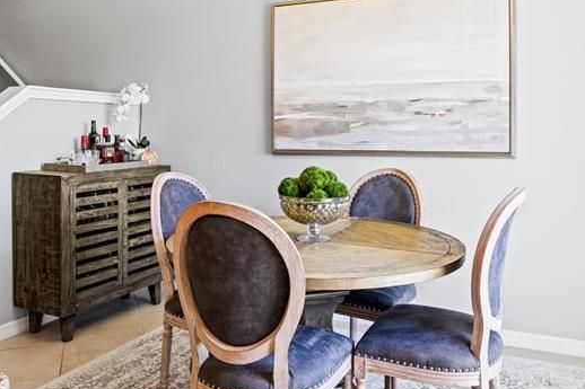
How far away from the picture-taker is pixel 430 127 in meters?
3.32

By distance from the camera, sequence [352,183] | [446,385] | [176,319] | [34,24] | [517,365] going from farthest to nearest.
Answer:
1. [34,24]
2. [352,183]
3. [517,365]
4. [176,319]
5. [446,385]

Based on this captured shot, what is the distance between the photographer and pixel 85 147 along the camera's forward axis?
3.79 m

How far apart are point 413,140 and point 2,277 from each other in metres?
2.45

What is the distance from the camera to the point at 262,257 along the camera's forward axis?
1.71 metres

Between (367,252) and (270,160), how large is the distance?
181 centimetres

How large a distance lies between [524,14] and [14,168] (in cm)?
293

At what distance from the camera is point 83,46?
4.48m

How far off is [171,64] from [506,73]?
86.8 inches

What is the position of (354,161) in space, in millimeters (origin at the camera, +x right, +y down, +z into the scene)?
(360, -199, 3557)

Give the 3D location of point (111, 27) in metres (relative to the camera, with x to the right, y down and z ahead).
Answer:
(-1.33, -1.23, 4.34)

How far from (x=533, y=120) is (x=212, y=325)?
6.90 feet

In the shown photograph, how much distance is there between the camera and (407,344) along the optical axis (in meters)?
2.04

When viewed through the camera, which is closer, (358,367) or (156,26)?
(358,367)

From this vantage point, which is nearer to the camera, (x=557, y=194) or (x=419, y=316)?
(x=419, y=316)

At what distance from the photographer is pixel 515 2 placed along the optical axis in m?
3.08

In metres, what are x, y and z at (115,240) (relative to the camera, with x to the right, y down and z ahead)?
(-1.08, 0.27, 3.73)

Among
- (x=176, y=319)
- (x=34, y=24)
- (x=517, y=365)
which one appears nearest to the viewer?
(x=176, y=319)

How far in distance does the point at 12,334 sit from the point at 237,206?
2.46m

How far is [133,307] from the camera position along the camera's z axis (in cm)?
409

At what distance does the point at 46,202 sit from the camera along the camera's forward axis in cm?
338

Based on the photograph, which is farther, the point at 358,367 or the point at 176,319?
the point at 176,319

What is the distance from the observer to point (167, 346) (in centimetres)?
268
